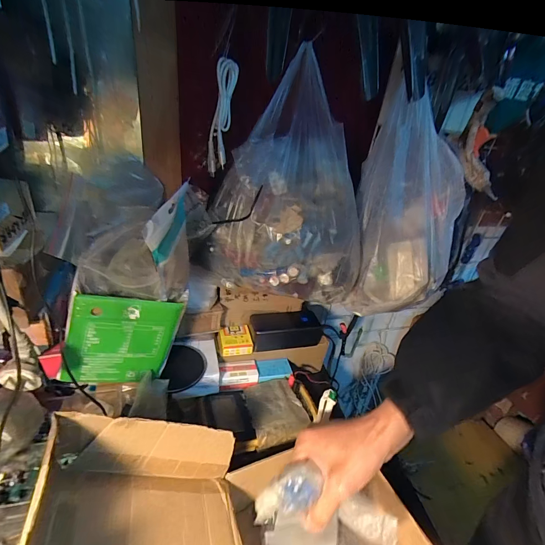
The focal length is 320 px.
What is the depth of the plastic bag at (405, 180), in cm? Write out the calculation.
Endpoints: (398, 47), (352, 311)
Physical span ≈ 43.2 cm
Span in pixels = √((398 − 352)² + (311 − 47)²) = 268 px
Distance from the camera = focal length × physical span ÷ span in pixels = 320 × 43.2 ÷ 268 = 51.6 cm
